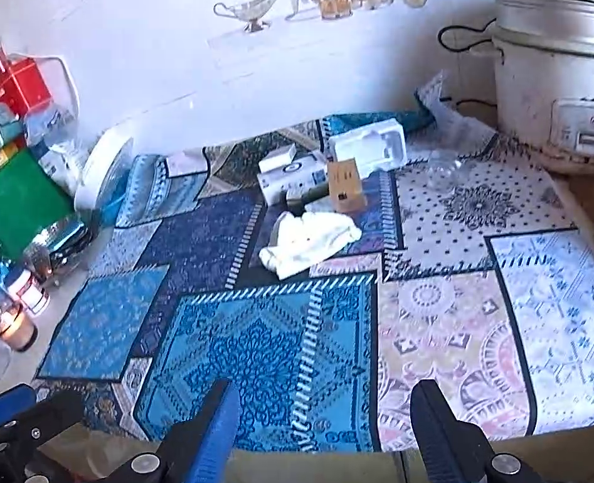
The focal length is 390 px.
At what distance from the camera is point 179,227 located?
638mm

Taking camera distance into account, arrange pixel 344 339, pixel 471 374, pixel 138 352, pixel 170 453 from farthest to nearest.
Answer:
pixel 138 352 > pixel 344 339 > pixel 471 374 > pixel 170 453

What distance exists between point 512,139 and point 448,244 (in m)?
0.219

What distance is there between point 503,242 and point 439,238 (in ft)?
0.251

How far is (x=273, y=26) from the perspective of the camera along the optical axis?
24.09 inches

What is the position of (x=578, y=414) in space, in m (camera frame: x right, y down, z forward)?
(0.232, 0.135, 0.232)

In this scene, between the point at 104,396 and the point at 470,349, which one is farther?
the point at 104,396

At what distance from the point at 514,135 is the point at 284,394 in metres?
0.467

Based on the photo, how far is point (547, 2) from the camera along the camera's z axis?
32.2cm

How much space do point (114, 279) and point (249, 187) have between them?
278mm

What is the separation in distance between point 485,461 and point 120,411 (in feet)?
1.339

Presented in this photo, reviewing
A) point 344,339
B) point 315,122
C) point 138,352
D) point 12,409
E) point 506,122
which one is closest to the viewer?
point 12,409

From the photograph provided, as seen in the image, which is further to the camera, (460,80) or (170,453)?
(460,80)

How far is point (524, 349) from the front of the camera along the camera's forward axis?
0.947ft

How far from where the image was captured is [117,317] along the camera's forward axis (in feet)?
1.633

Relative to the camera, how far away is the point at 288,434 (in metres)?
0.308

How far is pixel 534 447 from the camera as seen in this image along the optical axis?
338mm

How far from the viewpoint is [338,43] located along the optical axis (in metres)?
0.617

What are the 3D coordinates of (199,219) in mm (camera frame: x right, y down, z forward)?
(-164, -39, 639)

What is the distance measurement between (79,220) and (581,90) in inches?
33.20

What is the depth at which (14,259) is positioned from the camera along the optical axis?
0.609m

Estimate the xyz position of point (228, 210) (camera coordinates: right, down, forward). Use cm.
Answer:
(-11.2, -5.2, 63.0)

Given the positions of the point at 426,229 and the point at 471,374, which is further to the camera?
the point at 426,229
